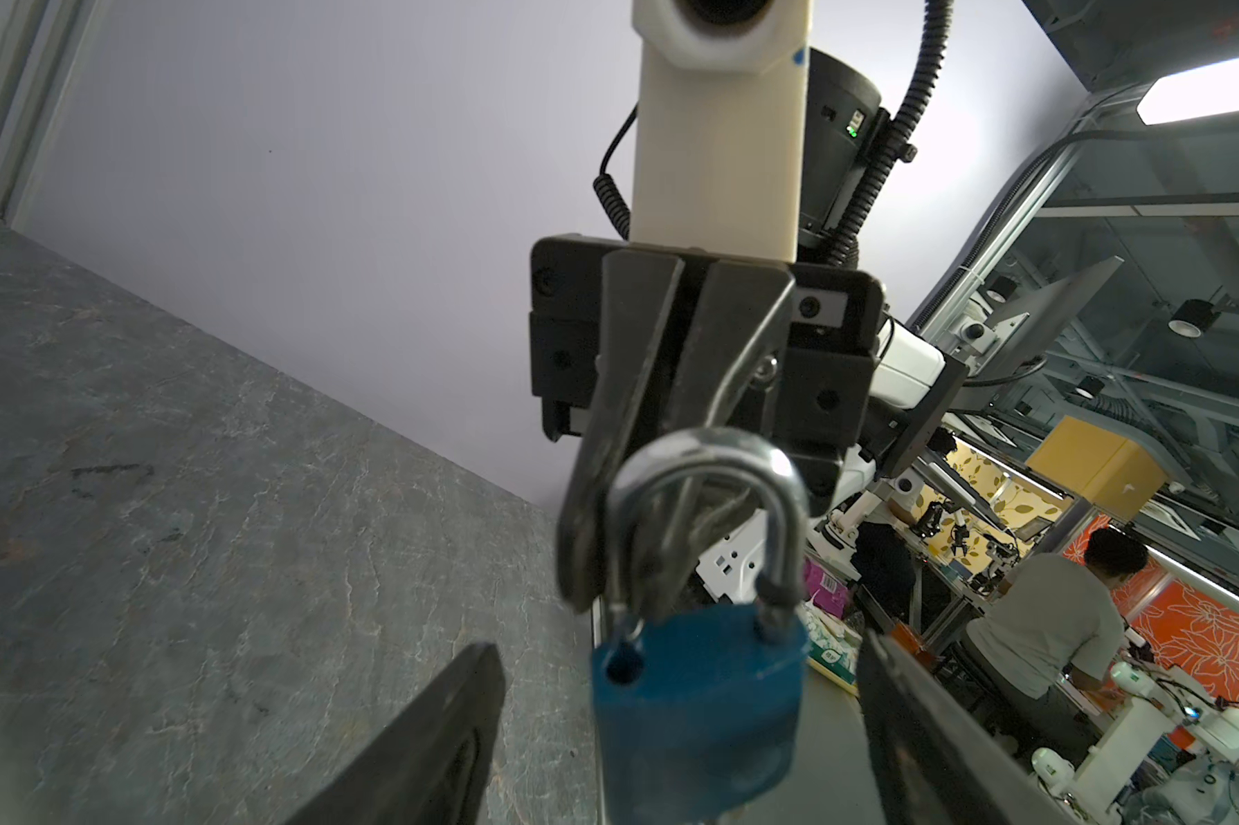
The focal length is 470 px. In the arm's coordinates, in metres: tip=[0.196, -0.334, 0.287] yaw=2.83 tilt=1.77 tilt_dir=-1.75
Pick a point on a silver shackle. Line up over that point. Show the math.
Silver shackle: at (717, 451)
Spot straight below the gripper: below the image
Error right in the image ≈ -0.022 m
Error up in the image ≈ -0.022 m (as if seen from straight overhead; perspective puts the point's pixel above the landing spot)
Image right, in the arm's axes = (cos(yaw), sin(yaw)) = (cos(2.83), sin(2.83)) = (-0.952, 0.307)
Image up, in the arm's axes = (-sin(yaw), cos(yaw)) = (-0.307, -0.952)
Move = error right × image right + error up × image up = -0.022 × (-0.952, 0.307) + (-0.022) × (-0.307, -0.952) = (0.028, 0.014) m
New position = tip + move = (0.196, -0.334) + (0.028, 0.014) = (0.224, -0.320) m
Distance to move = √(0.028² + 0.014²) = 0.031 m
Lined up to begin with (within 0.02 m)? 0.031 ≥ 0.02, so no
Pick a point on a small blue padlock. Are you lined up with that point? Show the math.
Small blue padlock: at (694, 682)
Spot straight below the gripper: below the image
Error right in the image ≈ -0.006 m
Error up in the image ≈ -0.021 m (as if seen from straight overhead; perspective puts the point's pixel above the landing spot)
Image right, in the arm's axes = (cos(yaw), sin(yaw)) = (cos(2.83), sin(2.83)) = (-0.952, 0.307)
Image up, in the arm's axes = (-sin(yaw), cos(yaw)) = (-0.307, -0.952)
Move = error right × image right + error up × image up = -0.006 × (-0.952, 0.307) + (-0.021) × (-0.307, -0.952) = (0.012, 0.018) m
New position = tip + move = (0.196, -0.334) + (0.012, 0.018) = (0.208, -0.316) m
Distance to move = √(0.012² + 0.018²) = 0.022 m
Lined up (within 0.02 m)? 0.022 ≥ 0.02, so no
